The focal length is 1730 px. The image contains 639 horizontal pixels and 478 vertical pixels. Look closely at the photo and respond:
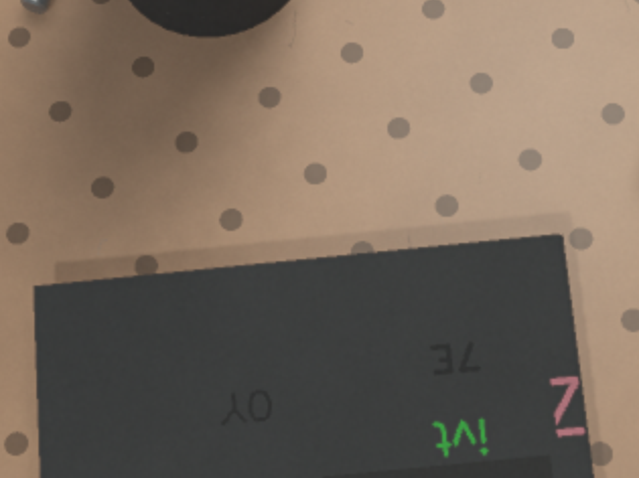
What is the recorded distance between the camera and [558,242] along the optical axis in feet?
1.541

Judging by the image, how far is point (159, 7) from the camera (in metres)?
0.498

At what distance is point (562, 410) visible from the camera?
0.455 metres

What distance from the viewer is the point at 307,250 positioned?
48.8cm

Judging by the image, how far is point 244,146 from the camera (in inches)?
19.65
